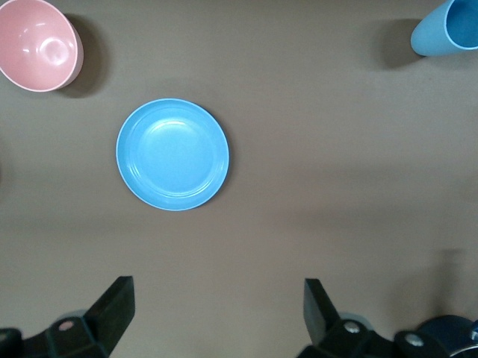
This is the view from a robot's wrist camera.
width (the blue plate): 20 cm.
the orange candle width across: Not in this picture.
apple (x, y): No apple in view.
